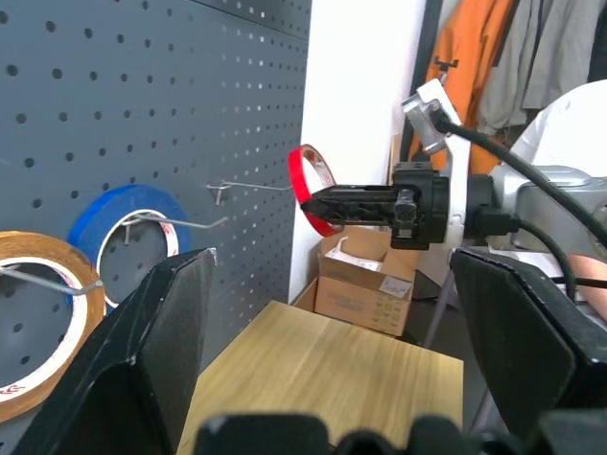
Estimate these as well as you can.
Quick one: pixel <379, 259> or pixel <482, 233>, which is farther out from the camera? pixel <379, 259>
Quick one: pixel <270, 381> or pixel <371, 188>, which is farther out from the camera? pixel <270, 381>
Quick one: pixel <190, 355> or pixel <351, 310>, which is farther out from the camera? pixel <351, 310>
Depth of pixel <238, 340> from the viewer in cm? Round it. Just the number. 50
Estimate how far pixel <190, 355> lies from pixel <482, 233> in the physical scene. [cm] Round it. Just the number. 22
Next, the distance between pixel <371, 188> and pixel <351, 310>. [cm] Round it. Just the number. 87
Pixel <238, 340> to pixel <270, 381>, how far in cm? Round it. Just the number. 8
